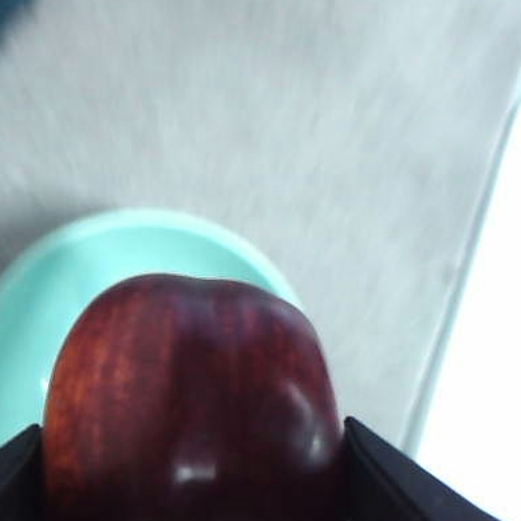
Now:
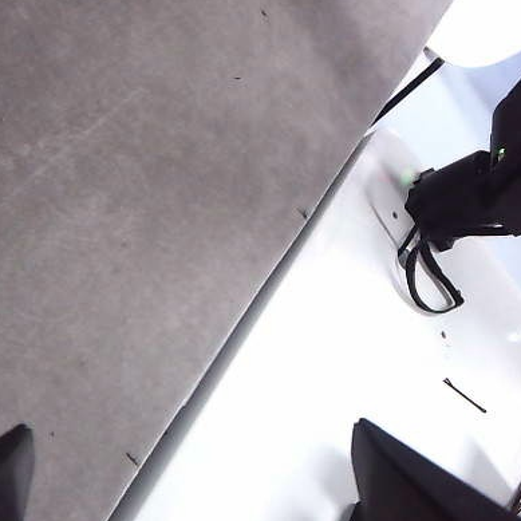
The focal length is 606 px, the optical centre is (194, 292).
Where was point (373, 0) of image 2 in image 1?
out of view
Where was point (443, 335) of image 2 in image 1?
out of view
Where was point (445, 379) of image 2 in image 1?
out of view
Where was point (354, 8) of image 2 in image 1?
out of view
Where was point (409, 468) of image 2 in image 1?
on the gripper
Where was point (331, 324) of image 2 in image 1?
[519, 417]
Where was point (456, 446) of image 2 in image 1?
out of view
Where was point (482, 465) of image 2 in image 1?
out of view
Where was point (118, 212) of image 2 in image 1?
hidden
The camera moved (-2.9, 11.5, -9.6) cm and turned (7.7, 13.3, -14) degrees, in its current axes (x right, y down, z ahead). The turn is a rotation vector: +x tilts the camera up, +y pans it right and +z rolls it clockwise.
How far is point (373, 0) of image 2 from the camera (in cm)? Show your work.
In image 1: out of view, so can't triangulate
Depth ~ 56.3 cm
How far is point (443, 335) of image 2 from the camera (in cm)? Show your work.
In image 1: out of view, so can't triangulate
Depth ~ 50.0 cm
